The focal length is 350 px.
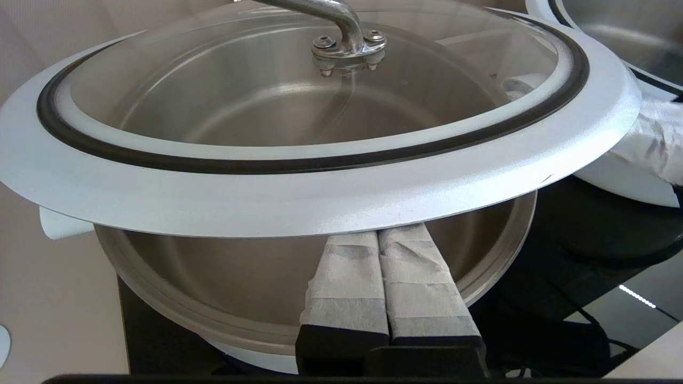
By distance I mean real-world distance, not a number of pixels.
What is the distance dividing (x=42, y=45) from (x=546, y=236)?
0.54 m

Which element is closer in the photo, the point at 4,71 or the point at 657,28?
the point at 4,71

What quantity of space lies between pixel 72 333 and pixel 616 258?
495mm

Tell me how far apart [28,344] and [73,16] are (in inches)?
11.90

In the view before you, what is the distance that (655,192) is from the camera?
0.35 meters

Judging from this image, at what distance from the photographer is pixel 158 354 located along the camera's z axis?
269 millimetres

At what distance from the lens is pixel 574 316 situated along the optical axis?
1.001ft

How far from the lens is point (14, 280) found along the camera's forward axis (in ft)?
0.97

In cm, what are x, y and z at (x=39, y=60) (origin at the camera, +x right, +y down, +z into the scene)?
(-30.4, -13.8, 34.3)

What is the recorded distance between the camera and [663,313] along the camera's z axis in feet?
1.01

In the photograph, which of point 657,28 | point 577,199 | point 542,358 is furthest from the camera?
point 657,28

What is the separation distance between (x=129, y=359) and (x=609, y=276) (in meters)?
0.43

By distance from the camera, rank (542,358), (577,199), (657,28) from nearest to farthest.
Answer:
(542,358) → (577,199) → (657,28)

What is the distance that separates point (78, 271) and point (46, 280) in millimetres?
25

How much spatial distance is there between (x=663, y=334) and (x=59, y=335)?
1.652ft

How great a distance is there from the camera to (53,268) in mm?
305

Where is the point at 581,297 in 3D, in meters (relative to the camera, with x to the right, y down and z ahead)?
(0.219, 0.092, 0.316)

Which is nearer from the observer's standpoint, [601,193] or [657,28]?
[601,193]

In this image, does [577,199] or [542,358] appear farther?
[577,199]

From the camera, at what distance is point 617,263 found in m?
0.34

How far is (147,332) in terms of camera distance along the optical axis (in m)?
0.28

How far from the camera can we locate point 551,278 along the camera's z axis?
326mm

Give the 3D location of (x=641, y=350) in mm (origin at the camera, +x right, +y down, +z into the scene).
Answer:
(250, 128, 289)
